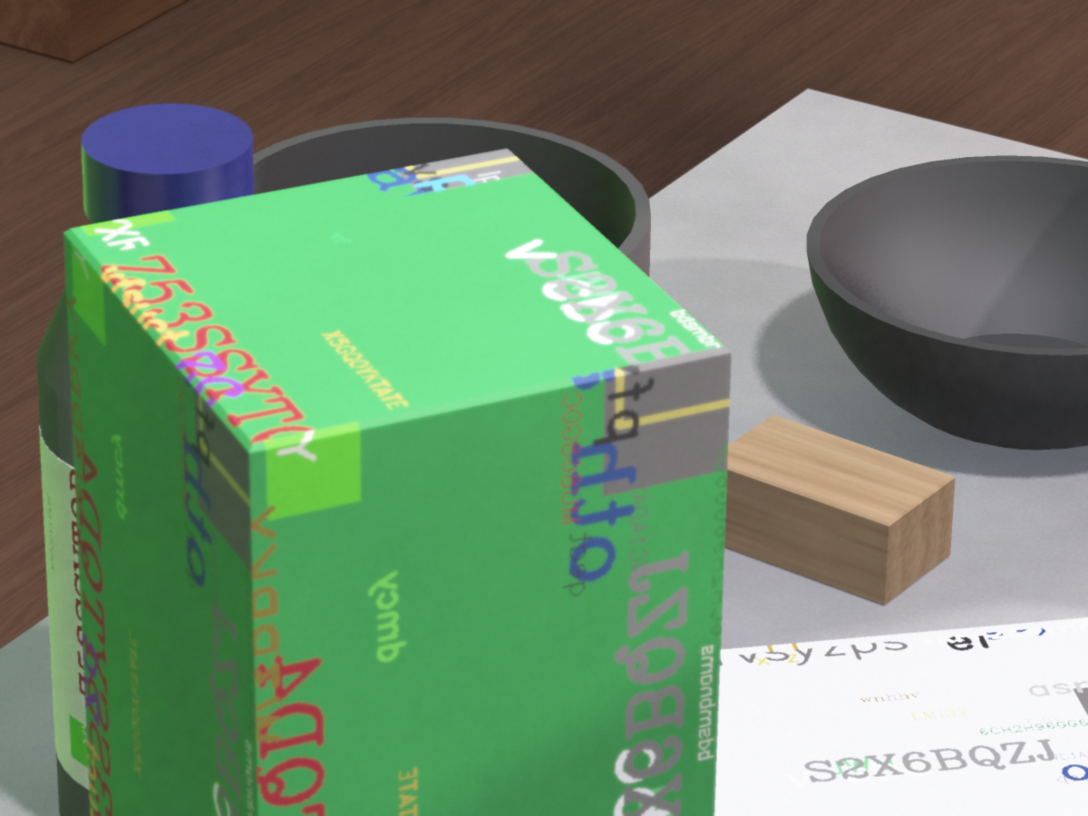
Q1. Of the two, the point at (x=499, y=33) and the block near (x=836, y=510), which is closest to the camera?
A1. the block near (x=836, y=510)

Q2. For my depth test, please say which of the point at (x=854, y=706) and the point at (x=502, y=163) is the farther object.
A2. the point at (x=854, y=706)

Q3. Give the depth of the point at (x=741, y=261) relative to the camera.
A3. about 1.028 m

